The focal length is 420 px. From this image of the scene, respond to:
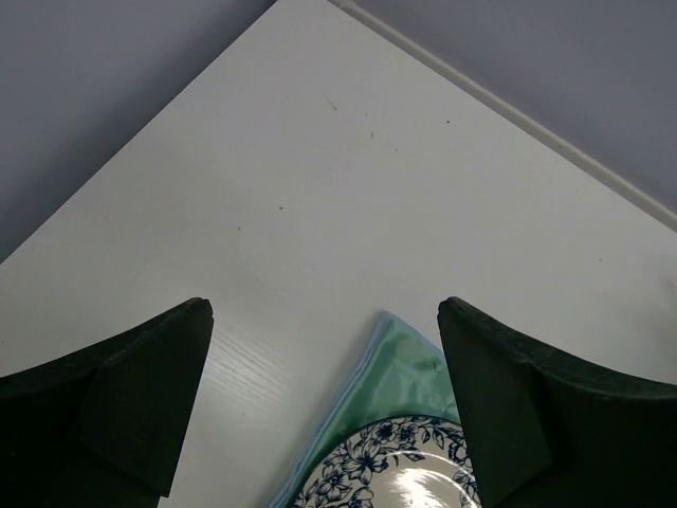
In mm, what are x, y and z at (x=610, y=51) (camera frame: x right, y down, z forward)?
(286, -221, 434)

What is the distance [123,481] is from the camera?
9.0cm

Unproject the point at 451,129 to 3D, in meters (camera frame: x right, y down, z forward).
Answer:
(0.129, -0.153, 0.484)

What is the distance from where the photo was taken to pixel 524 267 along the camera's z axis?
0.44 m

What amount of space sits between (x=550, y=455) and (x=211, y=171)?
1.233 ft

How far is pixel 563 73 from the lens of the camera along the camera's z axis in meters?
0.48

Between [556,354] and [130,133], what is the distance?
0.46 m

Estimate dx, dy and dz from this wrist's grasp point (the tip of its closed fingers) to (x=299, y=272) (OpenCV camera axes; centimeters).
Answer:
(-3.2, -0.5, 22.8)

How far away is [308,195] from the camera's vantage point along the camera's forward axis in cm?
40.8

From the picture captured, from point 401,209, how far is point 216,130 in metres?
0.20

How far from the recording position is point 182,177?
1.257 ft

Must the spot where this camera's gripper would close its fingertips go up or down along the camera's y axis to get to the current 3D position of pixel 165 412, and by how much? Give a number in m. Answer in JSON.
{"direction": "down", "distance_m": 0.025}

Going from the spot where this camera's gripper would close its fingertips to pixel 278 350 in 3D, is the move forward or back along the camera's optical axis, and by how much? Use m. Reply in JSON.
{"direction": "forward", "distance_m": 0.200}

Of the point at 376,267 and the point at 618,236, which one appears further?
the point at 618,236

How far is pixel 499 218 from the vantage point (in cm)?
45.4

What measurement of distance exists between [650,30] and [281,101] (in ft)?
1.22

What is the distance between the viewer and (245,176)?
0.40m

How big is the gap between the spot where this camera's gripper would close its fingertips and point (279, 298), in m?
0.22

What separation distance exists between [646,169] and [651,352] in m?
0.23

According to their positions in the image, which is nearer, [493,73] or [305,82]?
[305,82]

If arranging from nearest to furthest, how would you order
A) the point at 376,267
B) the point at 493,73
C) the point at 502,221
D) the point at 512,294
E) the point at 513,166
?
the point at 376,267 < the point at 512,294 < the point at 502,221 < the point at 513,166 < the point at 493,73

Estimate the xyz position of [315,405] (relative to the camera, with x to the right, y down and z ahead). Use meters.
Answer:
(-0.021, 0.120, 0.341)

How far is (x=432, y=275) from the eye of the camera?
40.9 centimetres

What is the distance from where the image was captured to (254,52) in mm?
454

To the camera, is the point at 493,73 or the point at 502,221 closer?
the point at 502,221

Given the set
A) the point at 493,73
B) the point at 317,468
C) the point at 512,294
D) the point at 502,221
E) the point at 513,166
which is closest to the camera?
the point at 317,468

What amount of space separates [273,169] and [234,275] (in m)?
0.12
